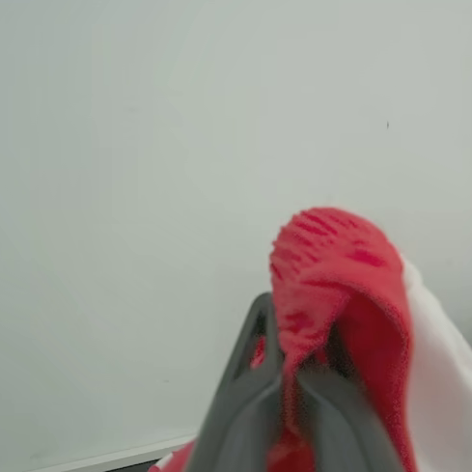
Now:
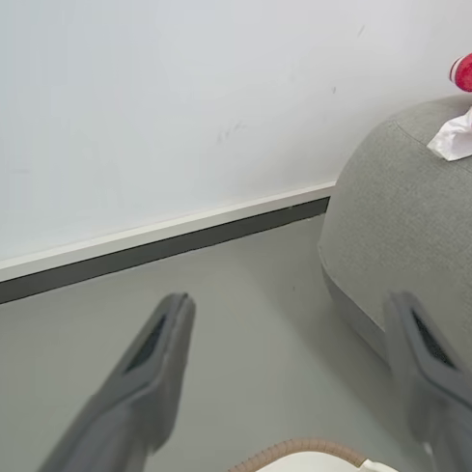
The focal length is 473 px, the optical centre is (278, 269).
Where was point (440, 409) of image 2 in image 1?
on the gripper
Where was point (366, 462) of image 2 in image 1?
out of view
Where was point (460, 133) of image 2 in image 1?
out of view
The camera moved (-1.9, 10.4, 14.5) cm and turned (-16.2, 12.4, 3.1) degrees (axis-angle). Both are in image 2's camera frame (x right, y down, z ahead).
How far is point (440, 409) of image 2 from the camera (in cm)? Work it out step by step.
Match in image 1: it moves with the camera, so can't triangulate
Depth ≈ 7.9 cm
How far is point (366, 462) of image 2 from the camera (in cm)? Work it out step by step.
Match in image 1: out of view, so can't triangulate
Depth ≈ 40.4 cm
